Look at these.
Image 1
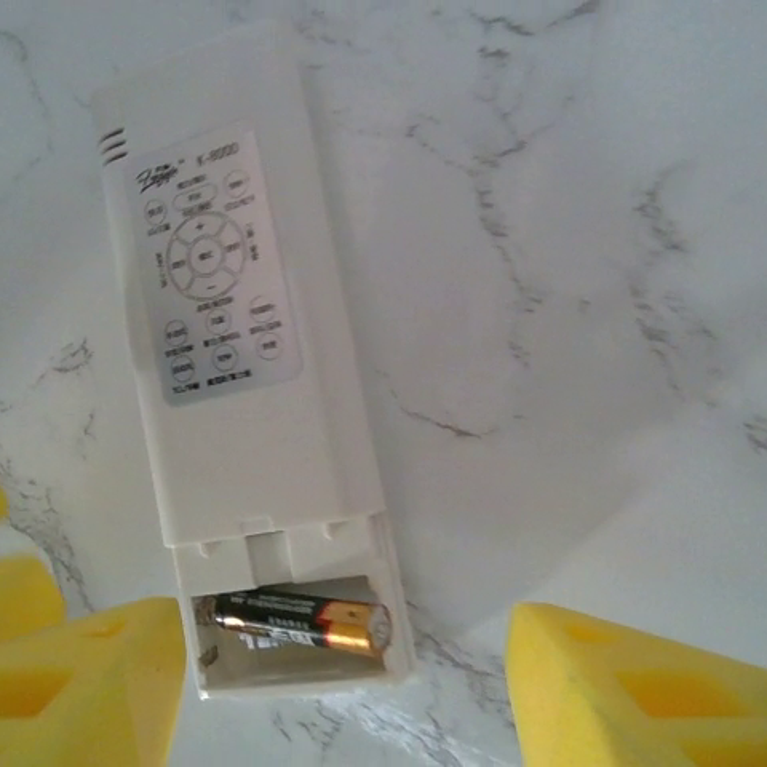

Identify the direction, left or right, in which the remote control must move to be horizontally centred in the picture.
right
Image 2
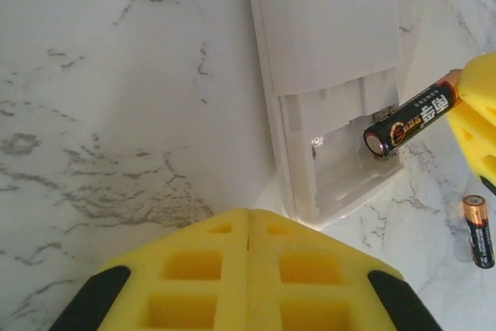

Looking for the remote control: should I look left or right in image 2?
right
